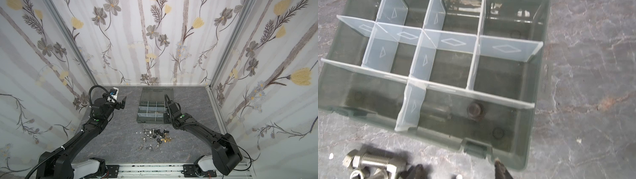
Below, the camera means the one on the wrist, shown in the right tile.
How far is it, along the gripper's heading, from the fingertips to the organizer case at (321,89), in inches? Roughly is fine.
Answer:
Around 5 in to go.
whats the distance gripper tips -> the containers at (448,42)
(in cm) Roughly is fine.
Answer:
Roughly 16 cm.
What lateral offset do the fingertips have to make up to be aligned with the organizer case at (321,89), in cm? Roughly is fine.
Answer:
It's 20 cm to the left.
